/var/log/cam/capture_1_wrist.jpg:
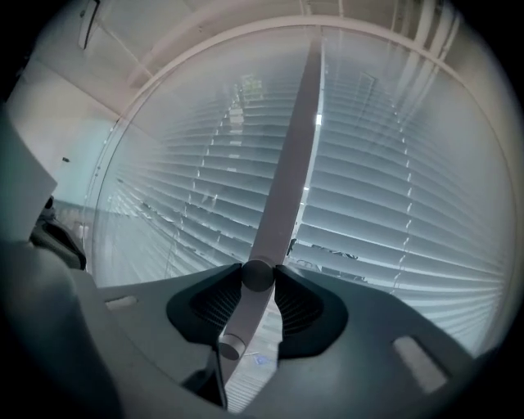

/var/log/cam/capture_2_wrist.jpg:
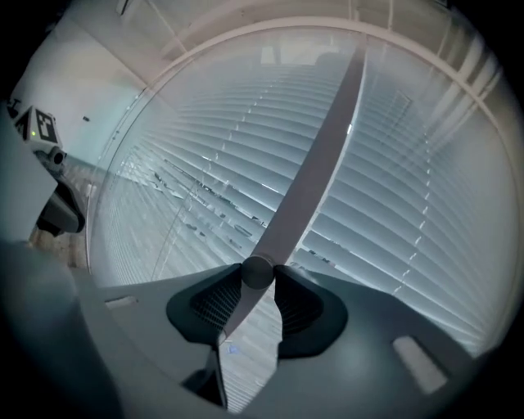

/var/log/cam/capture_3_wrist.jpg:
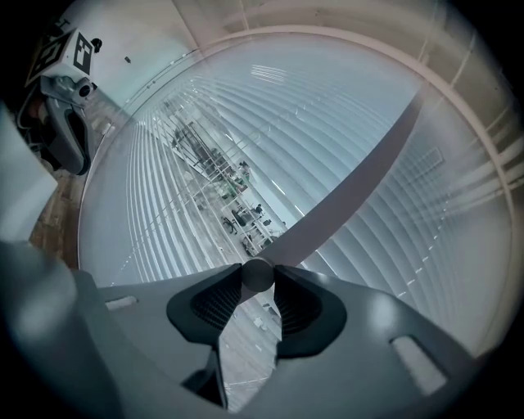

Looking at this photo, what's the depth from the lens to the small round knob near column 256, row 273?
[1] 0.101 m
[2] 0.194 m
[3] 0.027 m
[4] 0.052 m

[1]

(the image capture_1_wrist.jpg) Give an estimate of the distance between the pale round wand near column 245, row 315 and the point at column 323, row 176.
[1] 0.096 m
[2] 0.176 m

[2]

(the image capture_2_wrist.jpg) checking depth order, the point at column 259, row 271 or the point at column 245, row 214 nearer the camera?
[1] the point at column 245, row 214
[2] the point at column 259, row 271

[2]

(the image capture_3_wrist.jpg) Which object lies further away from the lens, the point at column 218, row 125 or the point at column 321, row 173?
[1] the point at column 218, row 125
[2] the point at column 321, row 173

[1]

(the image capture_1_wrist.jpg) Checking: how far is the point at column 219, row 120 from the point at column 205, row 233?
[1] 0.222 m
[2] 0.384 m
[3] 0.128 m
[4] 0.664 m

[1]

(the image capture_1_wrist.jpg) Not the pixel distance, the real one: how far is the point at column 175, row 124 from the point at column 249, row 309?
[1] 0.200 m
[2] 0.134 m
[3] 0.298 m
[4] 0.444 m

[4]

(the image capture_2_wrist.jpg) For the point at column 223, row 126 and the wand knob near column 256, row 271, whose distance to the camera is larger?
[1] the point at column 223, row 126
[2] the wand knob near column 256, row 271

[1]

